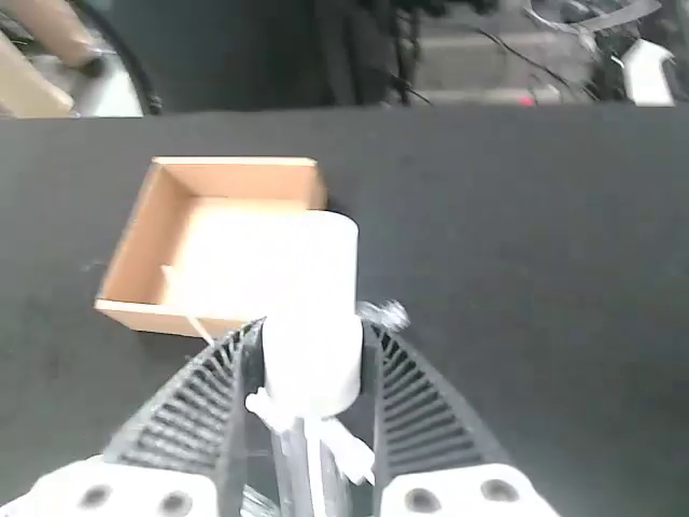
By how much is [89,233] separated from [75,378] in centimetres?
15.2

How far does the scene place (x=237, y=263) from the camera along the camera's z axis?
434 mm

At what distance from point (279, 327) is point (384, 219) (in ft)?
1.019

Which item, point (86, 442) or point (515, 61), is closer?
point (86, 442)

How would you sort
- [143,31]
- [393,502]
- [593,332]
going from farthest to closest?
[143,31] > [593,332] > [393,502]

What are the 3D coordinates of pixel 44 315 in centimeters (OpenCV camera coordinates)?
(-29.0, 5.2, 45.7)

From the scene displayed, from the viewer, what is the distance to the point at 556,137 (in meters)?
0.425

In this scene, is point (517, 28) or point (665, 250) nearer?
point (665, 250)

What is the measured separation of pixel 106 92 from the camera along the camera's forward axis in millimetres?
1690

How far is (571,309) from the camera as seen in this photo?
35.6 centimetres

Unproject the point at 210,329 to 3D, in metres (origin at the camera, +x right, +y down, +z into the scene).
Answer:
(-0.107, 0.052, 0.365)

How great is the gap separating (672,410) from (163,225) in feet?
1.374

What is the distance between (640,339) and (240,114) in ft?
1.399

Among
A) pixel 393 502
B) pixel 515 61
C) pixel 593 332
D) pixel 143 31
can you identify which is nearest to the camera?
pixel 393 502

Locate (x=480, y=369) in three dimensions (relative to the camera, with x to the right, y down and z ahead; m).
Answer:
(0.092, 0.080, 0.350)

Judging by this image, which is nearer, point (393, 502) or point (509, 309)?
point (393, 502)

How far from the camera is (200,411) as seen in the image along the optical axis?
0.313ft

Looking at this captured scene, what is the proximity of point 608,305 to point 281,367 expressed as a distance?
30.8 centimetres

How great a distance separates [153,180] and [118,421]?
203 millimetres

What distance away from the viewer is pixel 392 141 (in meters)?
0.461

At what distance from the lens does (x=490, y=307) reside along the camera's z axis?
36.9 centimetres

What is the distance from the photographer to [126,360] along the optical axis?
0.414m

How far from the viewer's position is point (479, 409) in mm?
338
